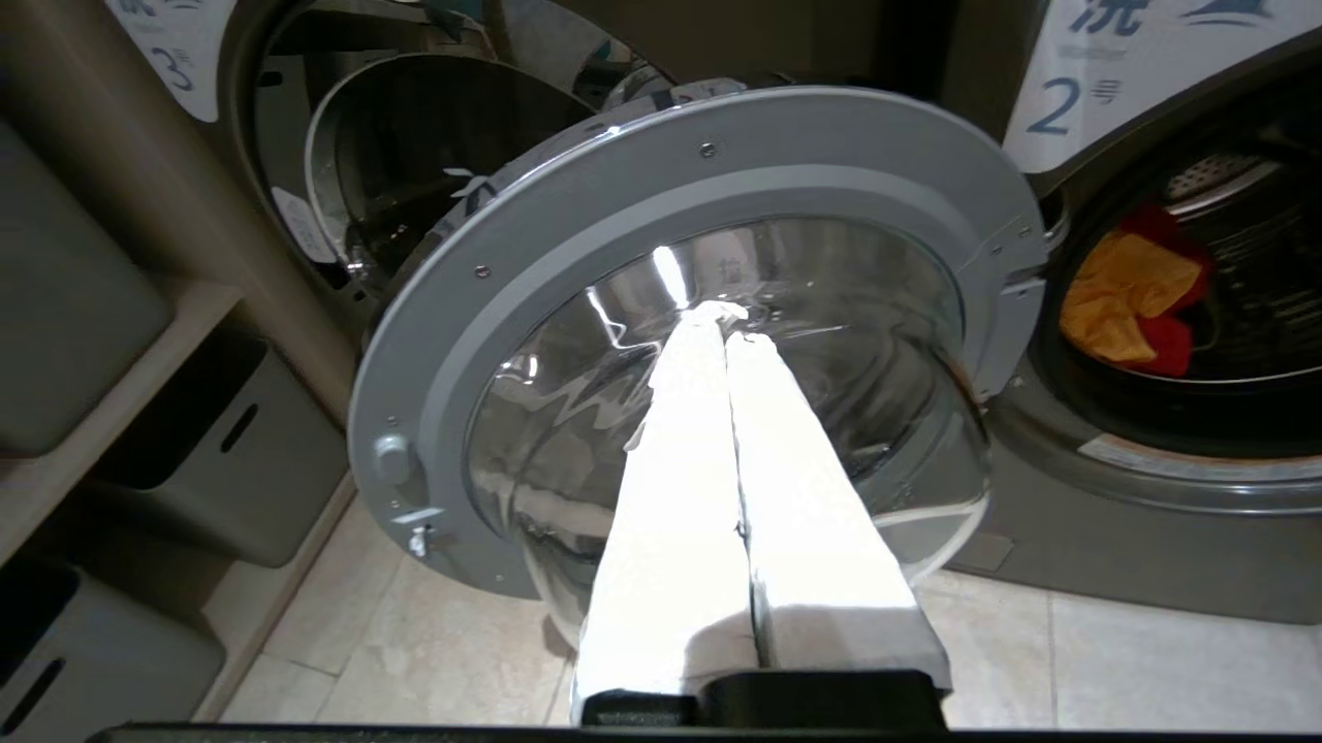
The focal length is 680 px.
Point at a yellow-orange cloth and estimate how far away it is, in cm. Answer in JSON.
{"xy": [1136, 277], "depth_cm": 76.7}
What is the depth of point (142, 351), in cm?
87.1
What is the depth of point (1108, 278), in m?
0.778
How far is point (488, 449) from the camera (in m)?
0.435
